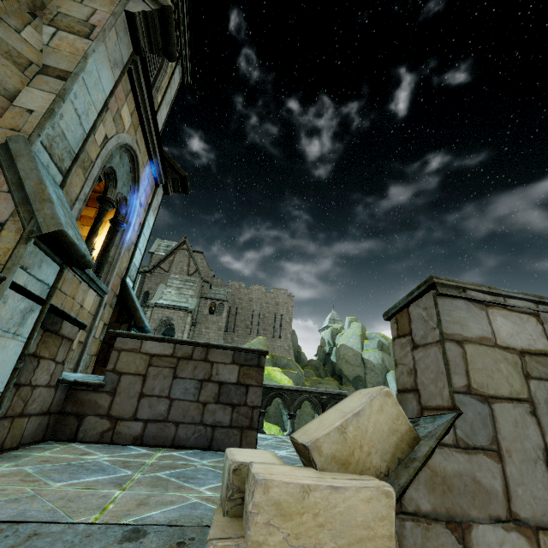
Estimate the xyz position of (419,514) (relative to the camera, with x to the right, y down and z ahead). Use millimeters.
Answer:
(747, 1236, 1410)

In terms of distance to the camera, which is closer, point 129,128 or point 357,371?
point 129,128

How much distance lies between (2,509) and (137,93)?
6.62 metres

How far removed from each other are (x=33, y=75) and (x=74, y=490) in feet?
16.0

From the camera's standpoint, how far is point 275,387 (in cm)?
772

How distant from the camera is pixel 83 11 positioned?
4391 millimetres

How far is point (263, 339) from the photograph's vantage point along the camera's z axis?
27344 mm

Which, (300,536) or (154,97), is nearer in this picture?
(300,536)

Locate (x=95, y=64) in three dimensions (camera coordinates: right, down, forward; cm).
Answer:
(-273, -320, 419)

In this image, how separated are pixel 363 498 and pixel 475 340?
4.26ft

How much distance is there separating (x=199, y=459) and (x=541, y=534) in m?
3.42

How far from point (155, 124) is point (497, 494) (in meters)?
8.40

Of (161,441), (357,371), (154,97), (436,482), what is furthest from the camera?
(357,371)

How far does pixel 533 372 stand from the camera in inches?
74.9

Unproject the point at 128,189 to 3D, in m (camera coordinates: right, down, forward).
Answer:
(-3.47, -2.02, 6.56)

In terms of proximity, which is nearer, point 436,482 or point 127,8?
point 436,482

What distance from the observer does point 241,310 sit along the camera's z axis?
38375 millimetres

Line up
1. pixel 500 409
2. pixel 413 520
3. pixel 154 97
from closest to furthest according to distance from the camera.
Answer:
pixel 413 520 → pixel 500 409 → pixel 154 97

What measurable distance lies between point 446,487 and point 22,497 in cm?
281

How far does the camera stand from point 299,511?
1263 mm

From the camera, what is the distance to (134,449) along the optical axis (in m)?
3.83

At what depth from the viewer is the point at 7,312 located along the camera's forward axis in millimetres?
2691

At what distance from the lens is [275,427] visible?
13.2 meters
